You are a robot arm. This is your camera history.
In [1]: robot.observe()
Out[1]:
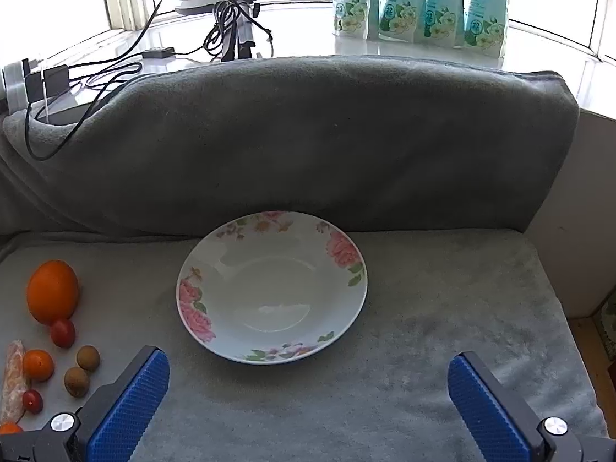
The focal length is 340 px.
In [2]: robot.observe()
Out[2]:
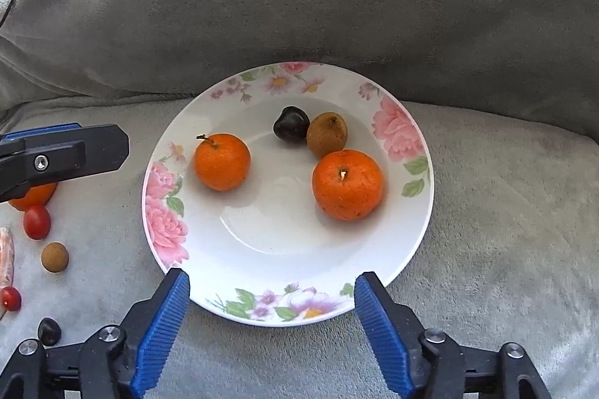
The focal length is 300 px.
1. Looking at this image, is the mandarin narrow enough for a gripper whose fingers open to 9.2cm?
yep
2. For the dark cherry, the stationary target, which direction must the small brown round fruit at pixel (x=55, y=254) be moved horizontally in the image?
right
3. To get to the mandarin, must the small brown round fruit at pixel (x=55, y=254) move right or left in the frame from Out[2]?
right
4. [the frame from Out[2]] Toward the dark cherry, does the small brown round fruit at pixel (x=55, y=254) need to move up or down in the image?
up
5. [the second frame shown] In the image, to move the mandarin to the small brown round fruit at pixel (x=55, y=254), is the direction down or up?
down
